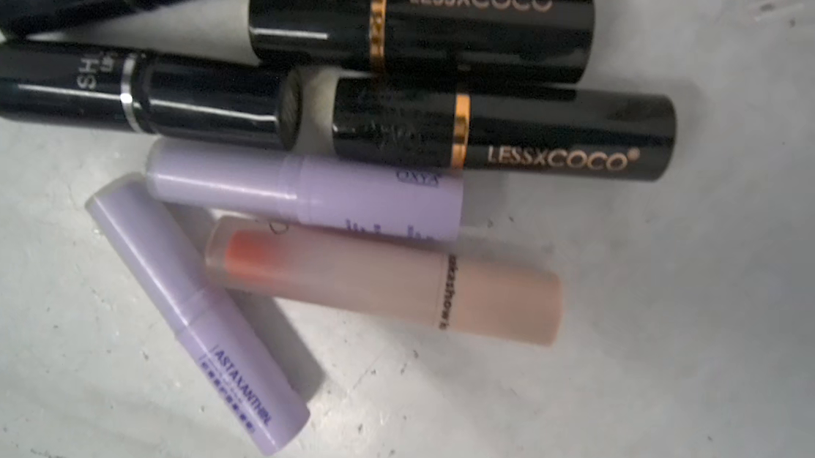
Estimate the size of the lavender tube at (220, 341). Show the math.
Physical size ≈ 8.0 cm
Edges: (109, 186), (290, 439)
Size in pixels = √((290 − 109)² + (439 − 186)²) = 311 px
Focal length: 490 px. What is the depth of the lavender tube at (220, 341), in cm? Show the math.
Distance from the camera = focal length × physical size / size in pixels = 490 × 8.0 / 311 = 12.6 cm
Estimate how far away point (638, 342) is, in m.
0.139
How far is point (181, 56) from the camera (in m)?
0.122
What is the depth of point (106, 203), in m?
0.130
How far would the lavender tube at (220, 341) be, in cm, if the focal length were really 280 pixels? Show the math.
Distance from the camera = focal length × physical size / size in pixels = 280 × 8.0 / 311 = 7.2 cm
